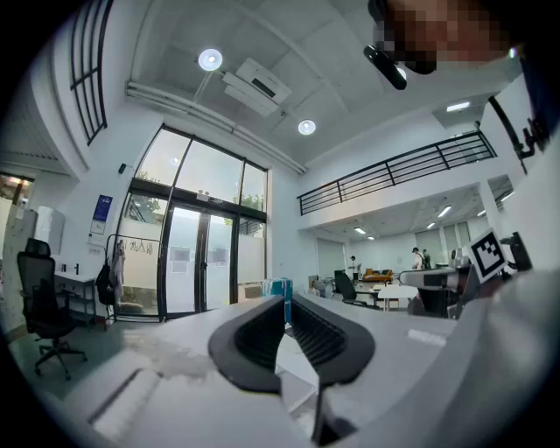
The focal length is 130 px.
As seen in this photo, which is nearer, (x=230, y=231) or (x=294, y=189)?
(x=230, y=231)

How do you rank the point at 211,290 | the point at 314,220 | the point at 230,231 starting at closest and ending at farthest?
1. the point at 211,290
2. the point at 230,231
3. the point at 314,220

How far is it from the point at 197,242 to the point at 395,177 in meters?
4.671

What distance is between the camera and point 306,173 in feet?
15.054

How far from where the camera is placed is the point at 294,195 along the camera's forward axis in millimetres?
4530

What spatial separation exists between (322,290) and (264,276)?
195.1 cm

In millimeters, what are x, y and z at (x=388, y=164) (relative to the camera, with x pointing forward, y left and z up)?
(2608, -2619, 1566)

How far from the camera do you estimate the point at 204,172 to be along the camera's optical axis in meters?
2.810

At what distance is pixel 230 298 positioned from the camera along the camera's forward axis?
2709 millimetres

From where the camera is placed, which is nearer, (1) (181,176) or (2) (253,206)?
(1) (181,176)

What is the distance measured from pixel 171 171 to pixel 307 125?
141.24 inches

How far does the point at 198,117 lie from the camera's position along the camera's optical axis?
7.799 feet

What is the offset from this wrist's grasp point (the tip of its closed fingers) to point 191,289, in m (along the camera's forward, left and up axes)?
(2.094, 1.860, -1.212)

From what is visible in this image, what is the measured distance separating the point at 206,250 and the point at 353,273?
603.3 cm

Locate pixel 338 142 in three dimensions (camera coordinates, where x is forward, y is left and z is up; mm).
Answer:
(3635, -1762, 2709)

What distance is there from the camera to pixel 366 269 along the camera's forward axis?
544.9 centimetres

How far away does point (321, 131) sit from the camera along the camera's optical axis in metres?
3.832

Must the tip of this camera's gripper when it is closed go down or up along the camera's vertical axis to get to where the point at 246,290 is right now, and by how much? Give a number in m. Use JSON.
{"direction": "down", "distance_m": 1.313}

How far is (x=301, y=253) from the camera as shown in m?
4.233

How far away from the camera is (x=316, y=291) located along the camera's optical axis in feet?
12.613

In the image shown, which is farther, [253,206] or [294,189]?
[294,189]

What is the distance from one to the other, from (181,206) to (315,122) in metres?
4.469

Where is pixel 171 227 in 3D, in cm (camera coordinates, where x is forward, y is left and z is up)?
(217.1, 223.0, -1.0)

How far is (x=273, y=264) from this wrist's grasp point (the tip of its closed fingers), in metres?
3.471

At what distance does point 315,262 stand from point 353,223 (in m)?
1.940

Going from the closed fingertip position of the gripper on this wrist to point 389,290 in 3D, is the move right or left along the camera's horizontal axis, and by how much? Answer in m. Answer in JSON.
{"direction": "right", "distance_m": 1.445}

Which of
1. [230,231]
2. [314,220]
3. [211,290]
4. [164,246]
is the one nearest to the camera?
[164,246]
